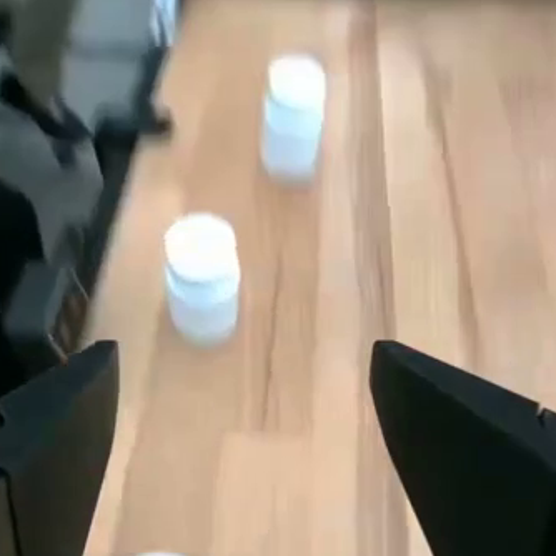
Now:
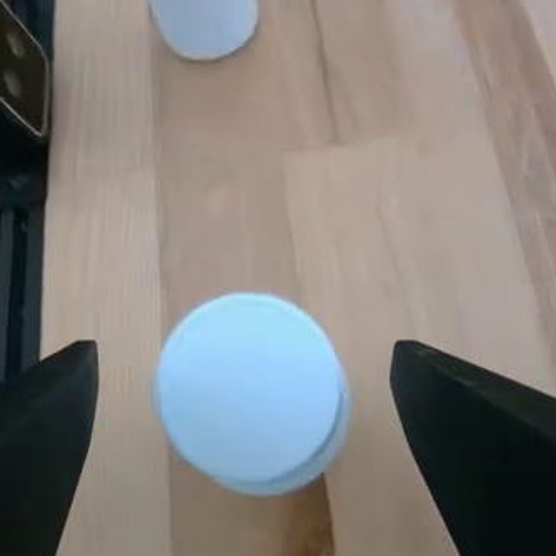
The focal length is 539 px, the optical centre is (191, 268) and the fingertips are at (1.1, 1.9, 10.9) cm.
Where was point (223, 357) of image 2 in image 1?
out of view
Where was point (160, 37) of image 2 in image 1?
[168, 314]
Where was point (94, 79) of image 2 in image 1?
[117, 328]
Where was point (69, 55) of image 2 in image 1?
[107, 305]
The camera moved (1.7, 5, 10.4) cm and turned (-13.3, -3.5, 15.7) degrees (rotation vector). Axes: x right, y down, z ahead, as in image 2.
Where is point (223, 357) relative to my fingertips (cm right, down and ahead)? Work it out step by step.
In image 1: out of view, so can't triangulate
Depth ≈ 9.9 cm
Right of the camera = (x - centre x) × depth / focal length = (223 - 191) × 9.9 / 539 = 0.6 cm
Down from the camera = (y - centre y) × depth / focal length = (357 - 268) × 9.9 / 539 = 1.6 cm
Offset = (right, down, depth) - fingertips = (0.6, 1.6, 9.9) - (1.1, 1.9, 10.9) = (-0.5, -0.3, -1.0) cm
Between the fingers? yes
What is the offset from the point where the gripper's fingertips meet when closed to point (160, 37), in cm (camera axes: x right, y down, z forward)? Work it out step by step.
In image 1: (168, 314)
Lens distortion: small
Without the rotation = (168, 314) rotated by (13.3, 3.5, -15.7) degrees = (197, 190)
Shift in y = 190 - 37 = 153 px
Pixels from centre = 190 - 268 = -78 px
Depth = (focal length × move down - pixels from centre × move ahead) / shift = (539 × 5 - (-78) × 10.4) / 153 = (2695 - (-811.2)) / 153 = 3506.2 / 153 = 22.9 cm
Right of the camera = (x - centre x) × depth / focal length = (160 - 191) × 22.9 / 539 = -1.3 cm
Down from the camera = (y - centre y) × depth / focal length = (37 - 268) × 22.9 / 539 = -9.8 cm
Offset = (right, down, depth) - fingertips = (-1.3, -9.8, 22.9) - (1.1, 1.9, 10.9) = (-2.4, -11.7, 12.0) cm
Between the fingers? no
